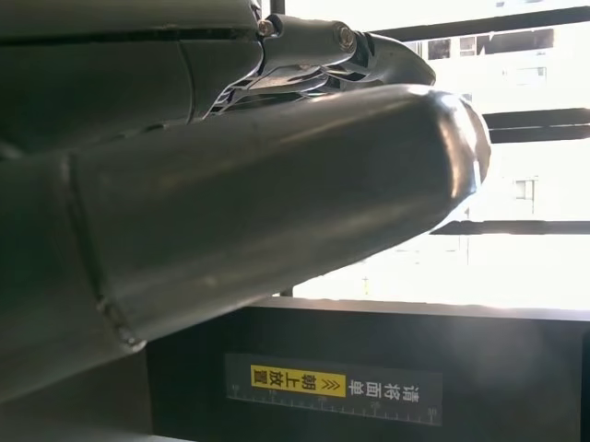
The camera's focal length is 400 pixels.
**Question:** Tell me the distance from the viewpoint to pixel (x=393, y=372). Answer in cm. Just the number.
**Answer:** 34.1

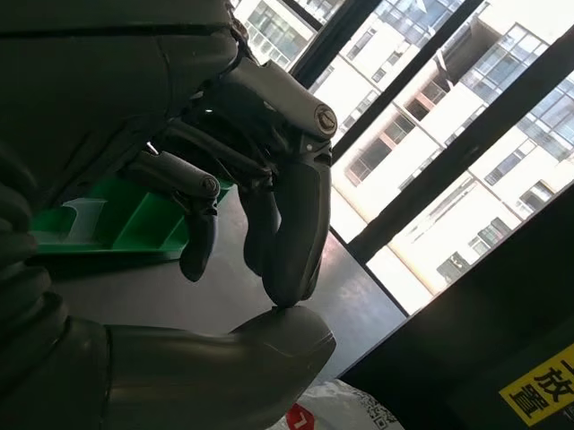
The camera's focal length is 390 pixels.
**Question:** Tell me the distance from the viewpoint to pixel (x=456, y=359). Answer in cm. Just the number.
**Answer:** 22.2

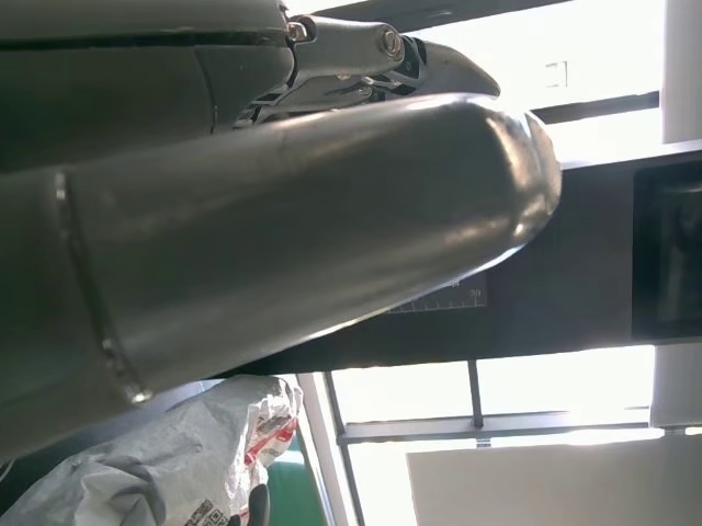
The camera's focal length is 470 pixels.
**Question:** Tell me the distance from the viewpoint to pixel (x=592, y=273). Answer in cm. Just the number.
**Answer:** 33.8

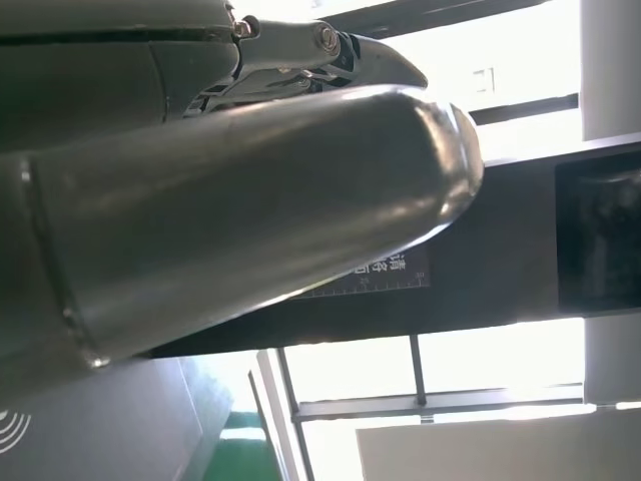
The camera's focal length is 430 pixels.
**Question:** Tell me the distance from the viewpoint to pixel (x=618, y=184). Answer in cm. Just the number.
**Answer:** 34.0

